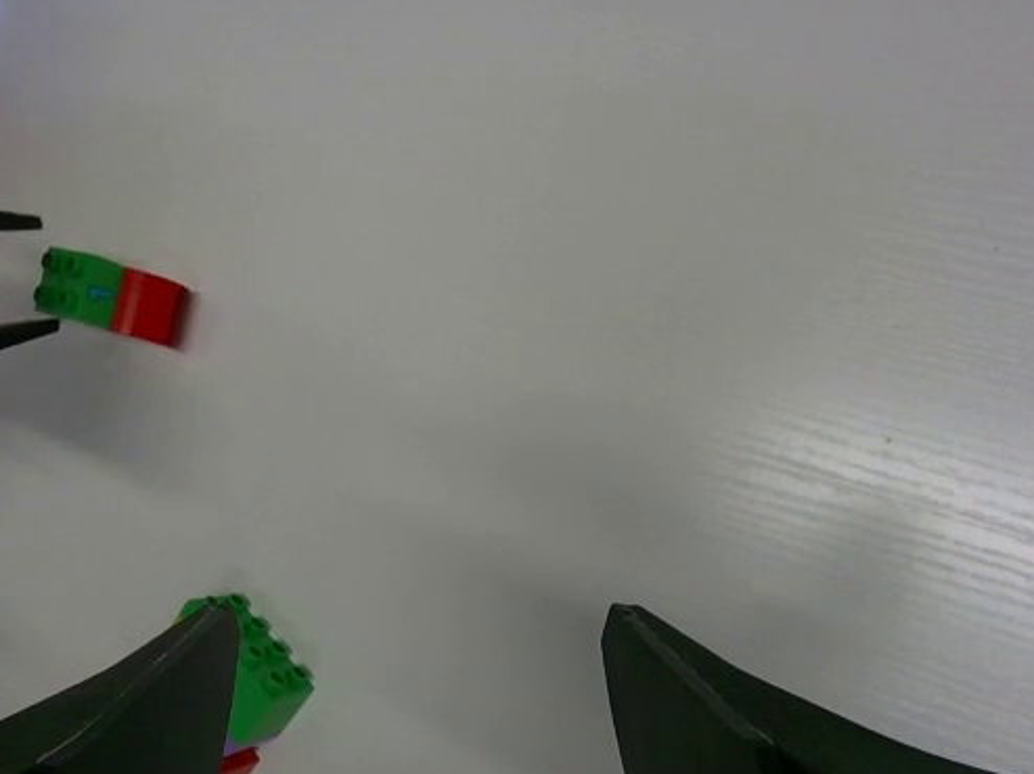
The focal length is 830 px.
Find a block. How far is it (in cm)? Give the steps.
Position in the image: (151, 312)
Opposite edges: (143, 340), (160, 277)
Size in the image = sqrt((160 - 143)**2 + (340 - 277)**2) = 65 px
True size ~ 3.1 cm
Depth = focal length * true size / size in the image = 830 * 3.1 / 65 = 39.6 cm
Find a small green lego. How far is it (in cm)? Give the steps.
Position in the image: (80, 285)
Opposite edges: (42, 277), (117, 296)
Size in the image = sqrt((117 - 42)**2 + (296 - 277)**2) = 77 px
True size ~ 3.6 cm
Depth = focal length * true size / size in the image = 830 * 3.6 / 77 = 38.8 cm
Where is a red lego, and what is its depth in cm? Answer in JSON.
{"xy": [248, 762], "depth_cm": 37.9}
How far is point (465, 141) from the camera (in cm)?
35.0
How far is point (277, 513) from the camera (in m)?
0.39
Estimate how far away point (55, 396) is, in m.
0.46
